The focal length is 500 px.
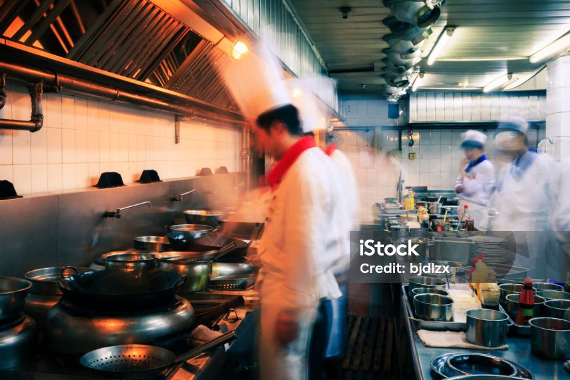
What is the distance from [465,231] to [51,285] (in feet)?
12.5

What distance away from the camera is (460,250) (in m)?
3.77

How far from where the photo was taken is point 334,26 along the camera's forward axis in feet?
17.5

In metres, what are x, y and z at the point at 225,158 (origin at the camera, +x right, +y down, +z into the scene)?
(-0.73, -0.38, 6.04)

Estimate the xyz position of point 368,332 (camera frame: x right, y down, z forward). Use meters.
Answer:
(0.82, 1.39, 4.89)

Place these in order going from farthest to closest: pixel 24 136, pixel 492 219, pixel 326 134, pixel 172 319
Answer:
pixel 326 134 → pixel 492 219 → pixel 24 136 → pixel 172 319

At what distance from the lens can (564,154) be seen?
6.61 meters

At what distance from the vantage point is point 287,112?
8.00 feet

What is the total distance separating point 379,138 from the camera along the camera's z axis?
37.6 feet

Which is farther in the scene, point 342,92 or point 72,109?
point 342,92

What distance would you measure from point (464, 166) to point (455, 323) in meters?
5.67

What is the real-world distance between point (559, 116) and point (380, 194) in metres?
5.36

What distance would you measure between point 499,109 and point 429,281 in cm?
856

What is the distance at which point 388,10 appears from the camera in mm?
4801

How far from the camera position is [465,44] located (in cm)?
650

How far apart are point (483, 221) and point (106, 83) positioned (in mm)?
5018

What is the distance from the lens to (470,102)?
10.3m

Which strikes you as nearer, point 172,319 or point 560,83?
point 172,319

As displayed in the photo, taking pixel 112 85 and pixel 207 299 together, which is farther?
pixel 112 85

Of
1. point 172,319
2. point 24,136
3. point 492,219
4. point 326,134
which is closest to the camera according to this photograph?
point 172,319

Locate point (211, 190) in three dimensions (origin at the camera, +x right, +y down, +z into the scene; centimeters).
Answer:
(-76, 1, 517)

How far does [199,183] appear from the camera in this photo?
4833 millimetres

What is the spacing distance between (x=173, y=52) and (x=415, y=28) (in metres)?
2.12
